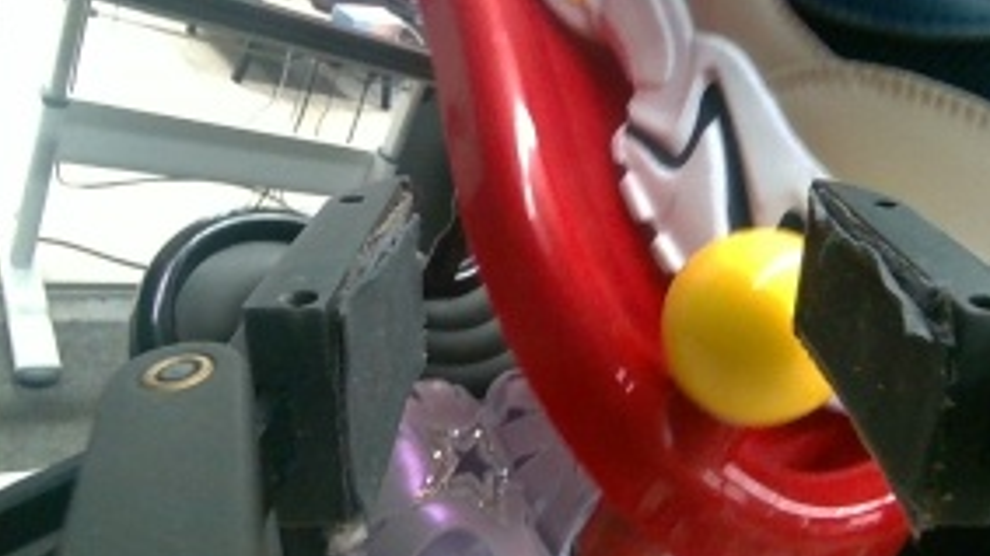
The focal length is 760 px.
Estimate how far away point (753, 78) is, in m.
0.159
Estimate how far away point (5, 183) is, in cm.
160.3
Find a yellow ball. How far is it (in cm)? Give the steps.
Location: (739, 330)
Endpoints: (723, 240), (758, 426)
Size in the image = √((758 − 723)² + (426 − 240)²) = 189 px
Real size ≈ 3.0 cm
Distance from the camera = focal length × real size ÷ size in the image = 760 × 3.0 ÷ 189 = 12.1 cm
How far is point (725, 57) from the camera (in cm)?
16.4
